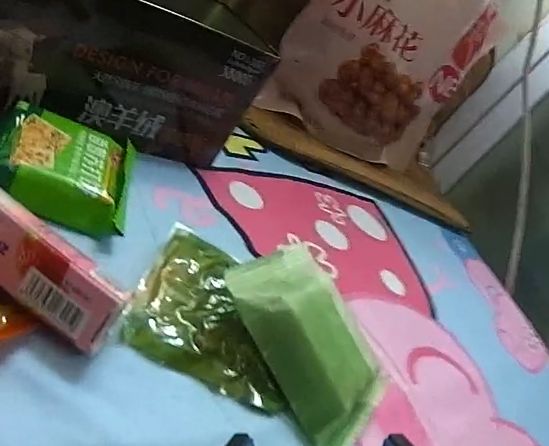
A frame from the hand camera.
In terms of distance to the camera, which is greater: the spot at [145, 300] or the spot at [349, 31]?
The spot at [349, 31]
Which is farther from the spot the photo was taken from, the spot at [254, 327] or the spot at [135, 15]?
The spot at [135, 15]
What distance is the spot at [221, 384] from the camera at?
About 7.6 in
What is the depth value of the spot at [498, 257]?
About 25.0 in
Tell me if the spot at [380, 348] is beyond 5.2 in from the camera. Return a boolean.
True
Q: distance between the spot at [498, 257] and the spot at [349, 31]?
About 14.7 in
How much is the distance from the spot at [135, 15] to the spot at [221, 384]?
About 7.1 in
